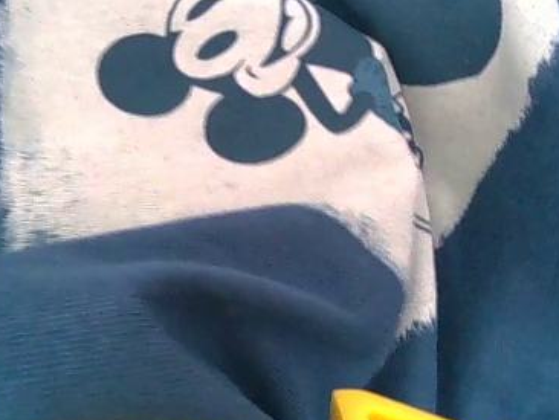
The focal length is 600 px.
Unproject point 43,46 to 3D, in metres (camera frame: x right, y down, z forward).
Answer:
(-0.066, -0.046, 0.166)

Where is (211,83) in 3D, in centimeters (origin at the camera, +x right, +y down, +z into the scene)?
(-1.9, -3.5, 16.6)

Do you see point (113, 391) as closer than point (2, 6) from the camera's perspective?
Yes

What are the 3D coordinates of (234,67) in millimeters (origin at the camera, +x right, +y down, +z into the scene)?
(-13, -40, 168)

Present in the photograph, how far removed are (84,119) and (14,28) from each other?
0.038 meters

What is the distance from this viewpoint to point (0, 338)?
0.226ft

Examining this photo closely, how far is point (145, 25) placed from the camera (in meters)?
0.170

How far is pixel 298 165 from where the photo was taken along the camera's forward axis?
0.515 feet

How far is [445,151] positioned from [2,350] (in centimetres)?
13.8

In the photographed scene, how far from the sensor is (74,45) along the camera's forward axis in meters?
0.167

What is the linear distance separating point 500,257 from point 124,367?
0.416 ft

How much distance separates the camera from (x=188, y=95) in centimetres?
16.4

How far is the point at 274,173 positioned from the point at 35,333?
0.093 metres

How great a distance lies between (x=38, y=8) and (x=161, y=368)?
0.440ft

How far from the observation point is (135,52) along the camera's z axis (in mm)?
168

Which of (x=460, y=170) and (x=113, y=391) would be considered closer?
(x=113, y=391)

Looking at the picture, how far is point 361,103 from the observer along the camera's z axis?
0.548ft

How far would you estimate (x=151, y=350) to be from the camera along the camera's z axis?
75 millimetres

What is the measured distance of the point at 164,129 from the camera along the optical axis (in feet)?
0.521
